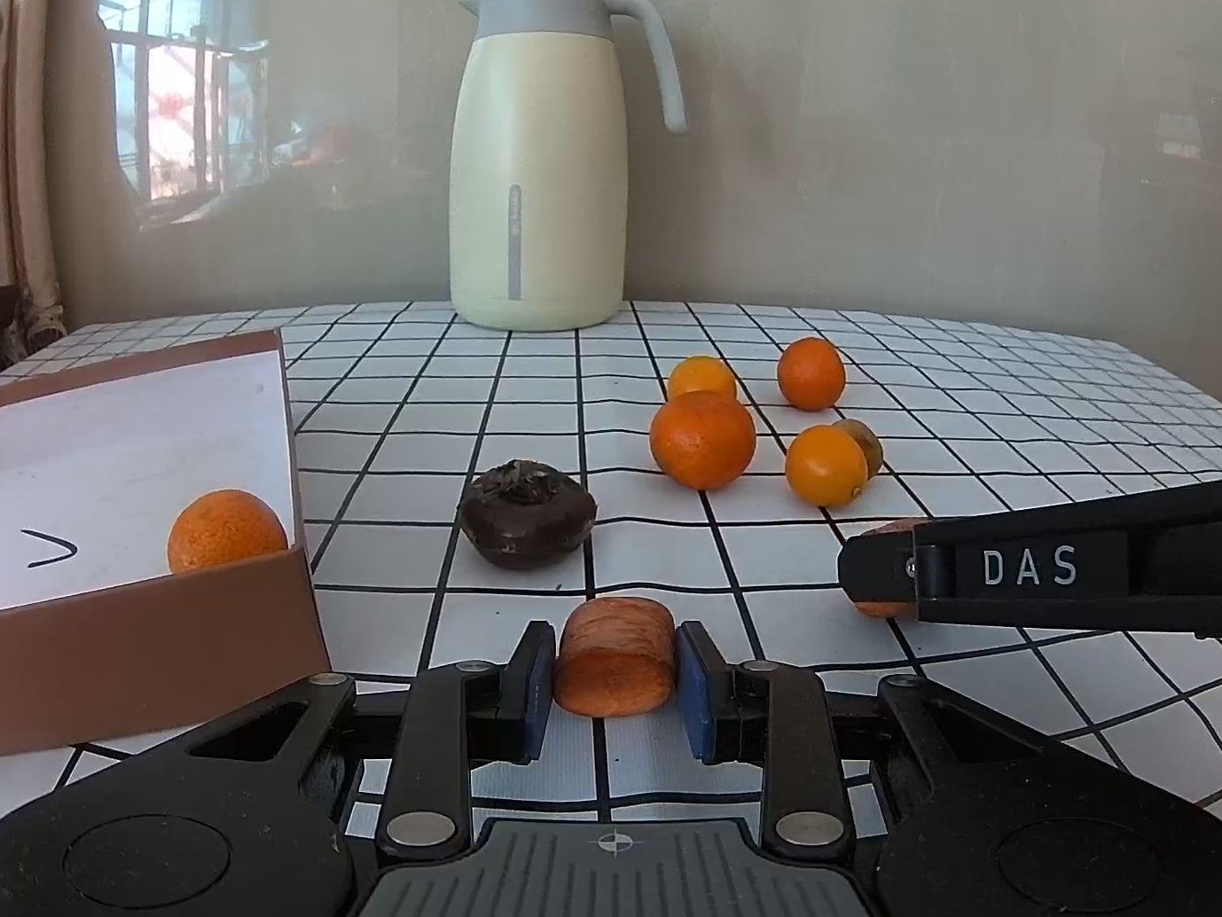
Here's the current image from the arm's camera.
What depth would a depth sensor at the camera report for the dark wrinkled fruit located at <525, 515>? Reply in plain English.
About 0.20 metres from the camera.

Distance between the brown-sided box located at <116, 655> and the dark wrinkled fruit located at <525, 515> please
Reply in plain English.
Roughly 0.13 metres in a straight line.

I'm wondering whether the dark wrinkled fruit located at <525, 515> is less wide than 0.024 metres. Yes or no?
No

